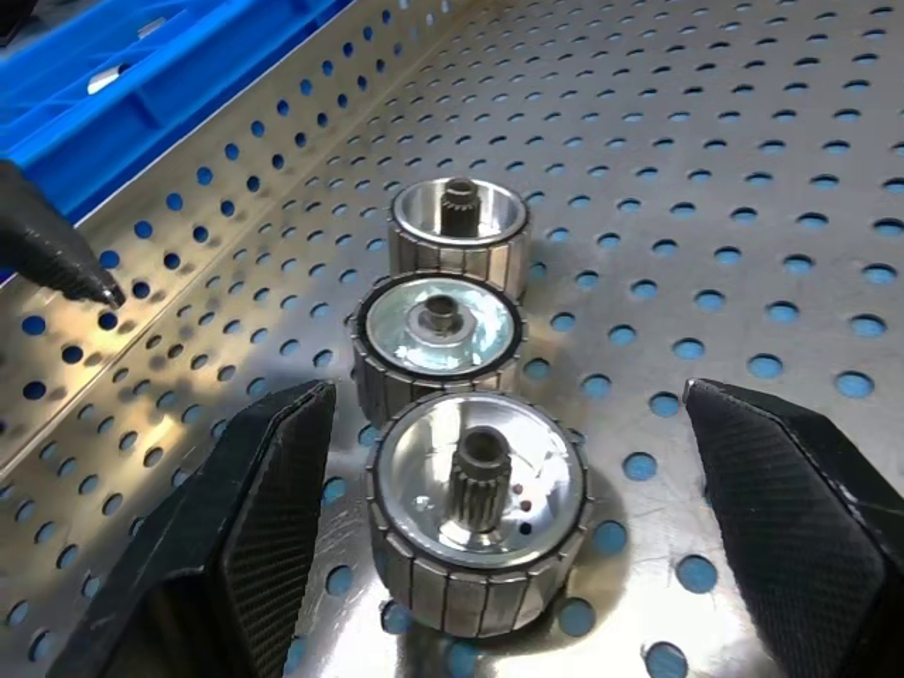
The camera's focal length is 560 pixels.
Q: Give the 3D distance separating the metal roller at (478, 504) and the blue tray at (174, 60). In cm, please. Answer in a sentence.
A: The distance of the metal roller at (478, 504) from the blue tray at (174, 60) is about 20.4 centimeters.
